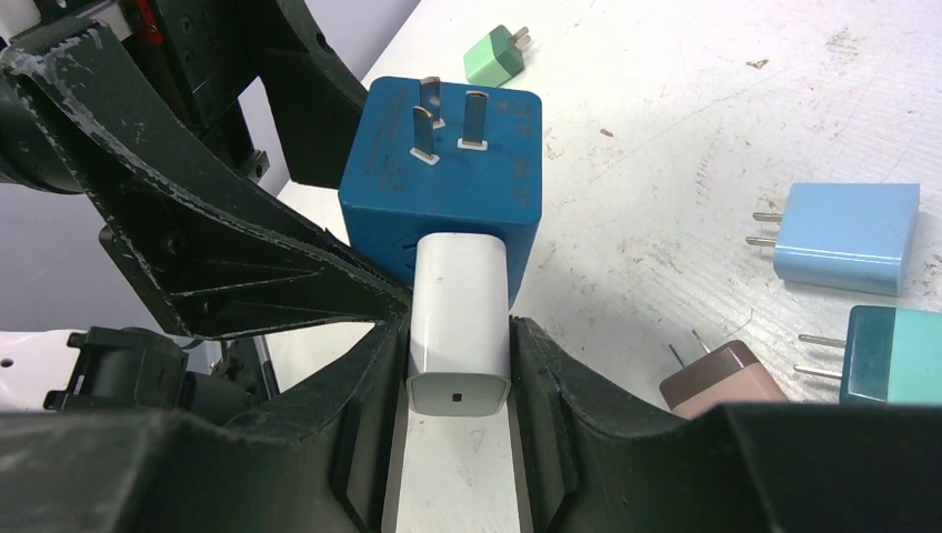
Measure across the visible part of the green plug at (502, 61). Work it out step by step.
Real size ≈ 4.2 cm
Edge pixels: (484, 37), (513, 75)
Size in the image = √((513 - 484)² + (75 - 37)²) = 48 px
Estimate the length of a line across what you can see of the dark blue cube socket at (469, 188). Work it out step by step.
Real size ≈ 5.9 cm
Edge pixels: (347, 165), (541, 202)
Size in the image = √((541 - 347)² + (202 - 165)²) = 197 px
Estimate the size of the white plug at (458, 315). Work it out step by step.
Real size ≈ 5.1 cm
Edge pixels: (458, 233), (458, 415)
Size in the image = 415 - 233 = 182 px
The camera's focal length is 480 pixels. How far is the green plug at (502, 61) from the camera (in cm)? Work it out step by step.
Depth = focal length · real size / size in the image = 480 · 4.2 / 48 = 42.0 cm
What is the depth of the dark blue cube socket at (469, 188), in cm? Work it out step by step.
Depth = focal length · real size / size in the image = 480 · 5.9 / 197 = 14.4 cm
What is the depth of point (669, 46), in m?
0.320
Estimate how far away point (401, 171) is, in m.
0.145
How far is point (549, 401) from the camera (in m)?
0.080
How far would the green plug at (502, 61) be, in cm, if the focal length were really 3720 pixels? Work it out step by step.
Depth = focal length · real size / size in the image = 3720 · 4.2 / 48 = 325.5 cm
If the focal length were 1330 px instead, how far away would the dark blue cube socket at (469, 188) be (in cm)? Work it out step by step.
Depth = focal length · real size / size in the image = 1330 · 5.9 / 197 = 39.8 cm
